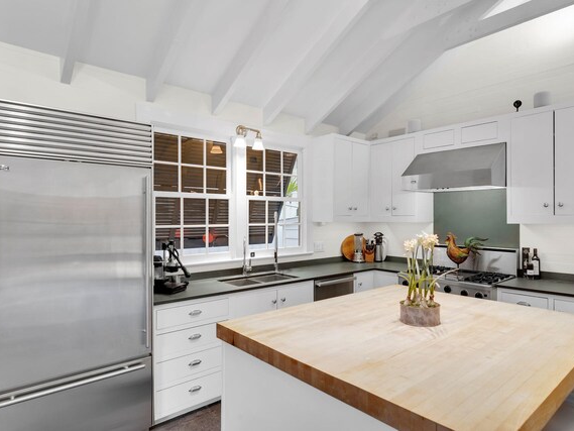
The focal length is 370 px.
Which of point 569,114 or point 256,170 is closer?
point 569,114

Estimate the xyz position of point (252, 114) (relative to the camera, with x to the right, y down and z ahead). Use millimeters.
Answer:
(-362, -1070, 3961)

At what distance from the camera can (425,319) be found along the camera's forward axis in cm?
175

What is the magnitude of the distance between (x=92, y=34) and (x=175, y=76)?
0.71m

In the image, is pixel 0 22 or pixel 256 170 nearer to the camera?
pixel 0 22

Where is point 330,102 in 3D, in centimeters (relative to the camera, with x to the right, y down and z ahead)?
(48, -123, 405)

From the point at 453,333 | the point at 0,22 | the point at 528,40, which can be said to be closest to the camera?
the point at 453,333

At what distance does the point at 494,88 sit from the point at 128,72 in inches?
142

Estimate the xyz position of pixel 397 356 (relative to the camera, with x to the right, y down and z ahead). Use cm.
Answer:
(42, 53, 139)

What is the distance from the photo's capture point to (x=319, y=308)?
2.09 m

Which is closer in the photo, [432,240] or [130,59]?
[432,240]

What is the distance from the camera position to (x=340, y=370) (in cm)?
126

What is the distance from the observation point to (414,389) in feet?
3.69

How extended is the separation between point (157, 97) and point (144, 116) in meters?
0.24

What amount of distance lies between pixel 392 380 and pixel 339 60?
3.32 meters

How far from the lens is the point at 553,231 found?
3.41m

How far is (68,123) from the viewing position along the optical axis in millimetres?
2323

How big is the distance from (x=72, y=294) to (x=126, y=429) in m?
1.01

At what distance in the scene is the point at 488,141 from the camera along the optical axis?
3545 millimetres

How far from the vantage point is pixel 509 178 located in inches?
133

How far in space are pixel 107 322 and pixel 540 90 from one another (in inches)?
166

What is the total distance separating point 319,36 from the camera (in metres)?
3.13

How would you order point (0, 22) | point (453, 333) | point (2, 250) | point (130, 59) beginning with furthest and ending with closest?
1. point (130, 59)
2. point (0, 22)
3. point (2, 250)
4. point (453, 333)
